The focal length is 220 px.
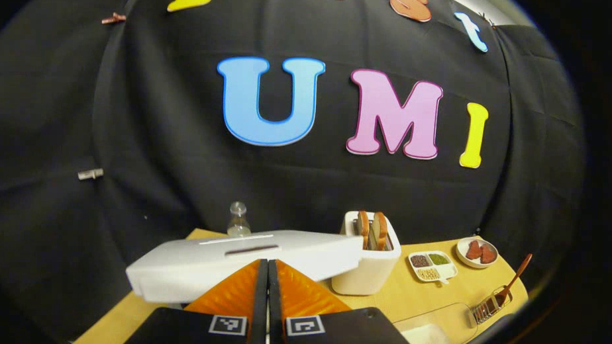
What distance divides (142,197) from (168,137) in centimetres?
27.4

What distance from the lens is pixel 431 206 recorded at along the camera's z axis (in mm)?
700

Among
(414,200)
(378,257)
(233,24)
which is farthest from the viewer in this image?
(414,200)

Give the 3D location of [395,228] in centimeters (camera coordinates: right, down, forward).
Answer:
(33.4, 22.9, 70.0)

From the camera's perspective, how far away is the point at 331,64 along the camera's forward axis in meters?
0.570

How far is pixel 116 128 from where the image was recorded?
0.502 meters

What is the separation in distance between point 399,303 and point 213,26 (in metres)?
1.057

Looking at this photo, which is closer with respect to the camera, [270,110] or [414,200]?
[270,110]

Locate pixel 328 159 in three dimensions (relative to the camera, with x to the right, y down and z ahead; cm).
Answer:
(6.8, -4.1, 63.4)

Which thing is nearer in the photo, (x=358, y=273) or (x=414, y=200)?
(x=358, y=273)

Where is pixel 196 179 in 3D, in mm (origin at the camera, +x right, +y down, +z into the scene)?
(-337, 29, 593)

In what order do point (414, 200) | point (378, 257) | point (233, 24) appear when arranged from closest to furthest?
point (378, 257), point (233, 24), point (414, 200)

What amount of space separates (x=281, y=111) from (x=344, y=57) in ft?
0.949

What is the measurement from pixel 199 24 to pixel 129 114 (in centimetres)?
44.3

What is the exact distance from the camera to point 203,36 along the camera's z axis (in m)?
0.500

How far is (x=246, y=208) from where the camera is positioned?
25.20 inches

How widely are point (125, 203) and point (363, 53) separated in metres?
1.022

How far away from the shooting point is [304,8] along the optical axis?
51.2 cm

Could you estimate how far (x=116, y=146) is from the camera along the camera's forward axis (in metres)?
0.515

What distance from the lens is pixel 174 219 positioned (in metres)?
0.617

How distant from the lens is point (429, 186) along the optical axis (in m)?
0.681

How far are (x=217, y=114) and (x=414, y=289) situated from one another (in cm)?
80.3
